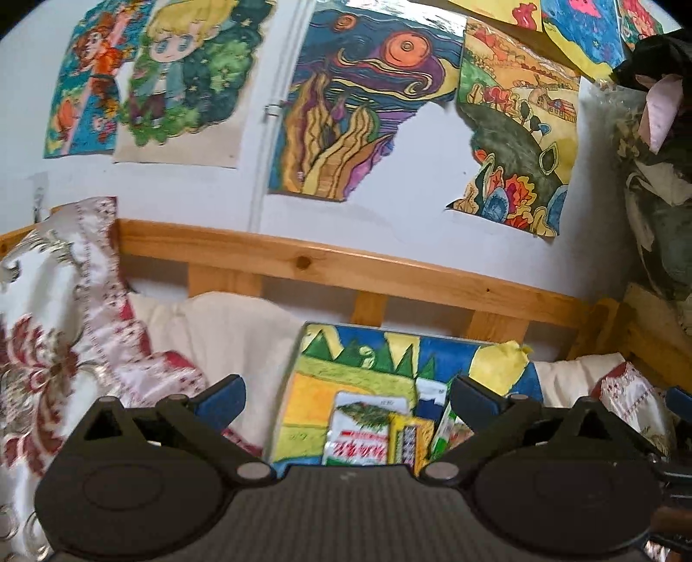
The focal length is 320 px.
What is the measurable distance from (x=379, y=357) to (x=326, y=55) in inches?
18.60

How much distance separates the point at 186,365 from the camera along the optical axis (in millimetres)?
331

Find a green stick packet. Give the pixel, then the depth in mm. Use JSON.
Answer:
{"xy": [446, 432], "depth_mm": 332}

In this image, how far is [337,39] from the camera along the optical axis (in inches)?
14.90

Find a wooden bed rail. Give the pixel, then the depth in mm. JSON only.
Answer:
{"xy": [346, 264], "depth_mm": 444}

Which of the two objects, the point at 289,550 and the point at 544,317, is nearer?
the point at 289,550

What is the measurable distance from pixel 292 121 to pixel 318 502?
493mm

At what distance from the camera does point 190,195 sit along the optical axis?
46.0cm

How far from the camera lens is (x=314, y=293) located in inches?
18.47

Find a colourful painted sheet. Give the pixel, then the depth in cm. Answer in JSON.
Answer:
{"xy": [355, 363], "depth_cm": 44.9}

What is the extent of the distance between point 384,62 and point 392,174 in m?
0.190

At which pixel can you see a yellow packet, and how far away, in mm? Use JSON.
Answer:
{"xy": [409, 437], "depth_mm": 334}

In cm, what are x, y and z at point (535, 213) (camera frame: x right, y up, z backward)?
(33.5, 15.6, -48.9)

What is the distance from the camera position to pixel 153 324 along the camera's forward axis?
363mm

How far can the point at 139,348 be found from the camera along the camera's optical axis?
0.321m

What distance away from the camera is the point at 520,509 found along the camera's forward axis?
0.137 feet

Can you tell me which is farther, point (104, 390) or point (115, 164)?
point (115, 164)

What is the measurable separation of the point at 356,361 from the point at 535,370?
10.64 inches

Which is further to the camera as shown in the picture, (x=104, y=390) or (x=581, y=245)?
(x=581, y=245)

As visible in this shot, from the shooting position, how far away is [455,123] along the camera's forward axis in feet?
1.425

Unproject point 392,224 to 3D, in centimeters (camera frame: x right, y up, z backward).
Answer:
(7.0, 12.1, -49.3)
